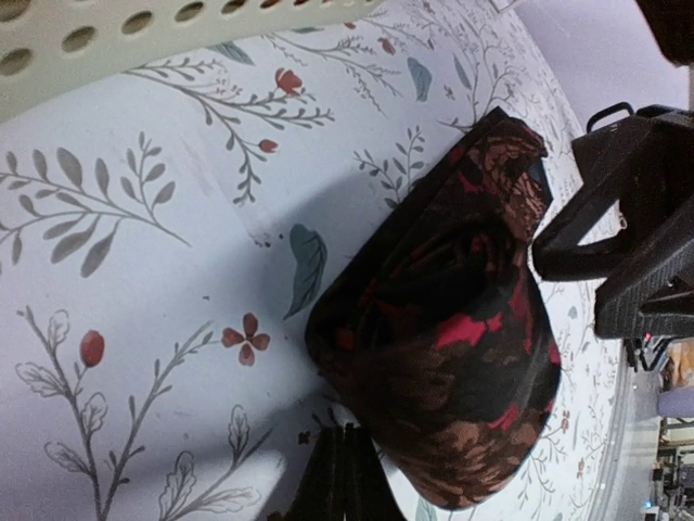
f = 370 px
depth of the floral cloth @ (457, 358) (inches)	2.8
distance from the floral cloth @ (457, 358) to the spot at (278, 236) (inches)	2.3
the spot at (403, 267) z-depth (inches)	4.5
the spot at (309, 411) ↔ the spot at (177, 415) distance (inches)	1.4
